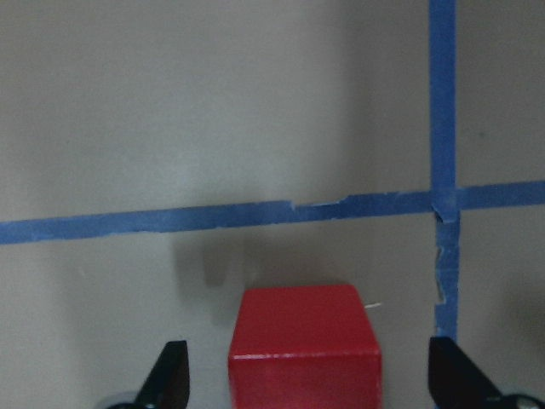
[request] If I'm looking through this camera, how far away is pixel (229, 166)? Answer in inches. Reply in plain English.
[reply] It's 6.3 inches away.
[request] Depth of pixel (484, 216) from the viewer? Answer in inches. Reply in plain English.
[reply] Around 6.4 inches.
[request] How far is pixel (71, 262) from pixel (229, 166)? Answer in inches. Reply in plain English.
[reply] Somewhere around 3.2 inches.
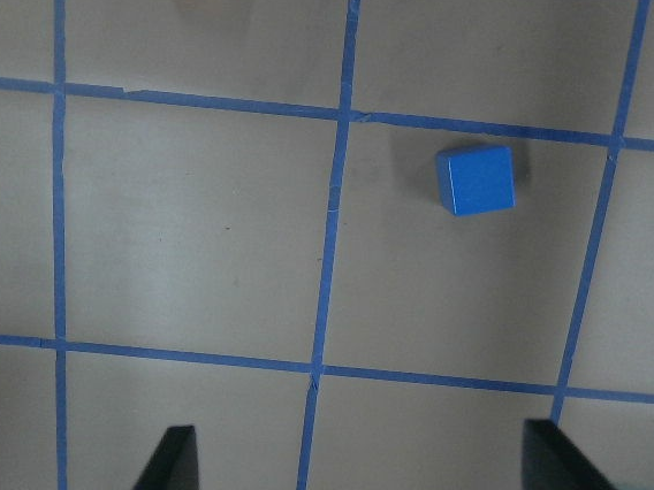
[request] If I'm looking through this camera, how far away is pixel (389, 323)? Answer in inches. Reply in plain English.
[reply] It's 19.9 inches away.
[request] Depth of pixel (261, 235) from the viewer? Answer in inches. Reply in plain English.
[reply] Around 19.1 inches.
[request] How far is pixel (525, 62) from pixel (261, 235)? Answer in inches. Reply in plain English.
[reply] Somewhere around 10.7 inches.
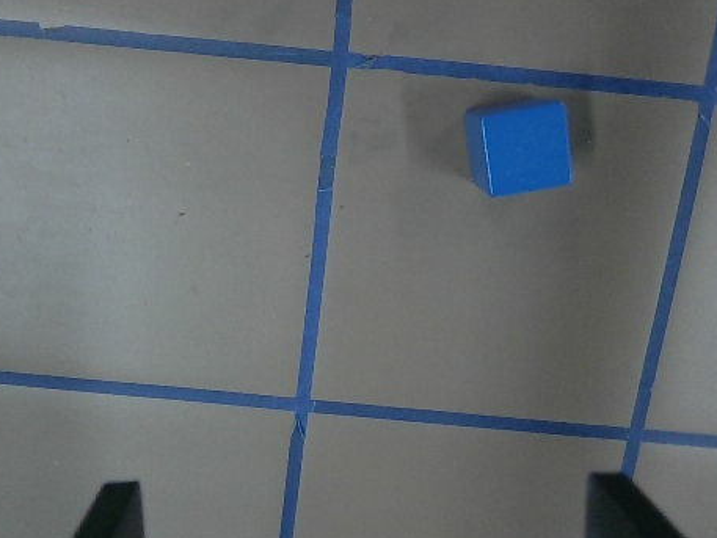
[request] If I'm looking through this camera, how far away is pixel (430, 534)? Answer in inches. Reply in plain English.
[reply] It's 21.8 inches away.
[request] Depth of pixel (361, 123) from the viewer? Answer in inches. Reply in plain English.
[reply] Around 18.4 inches.
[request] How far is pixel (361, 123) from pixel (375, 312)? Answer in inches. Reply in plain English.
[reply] Somewhere around 5.1 inches.
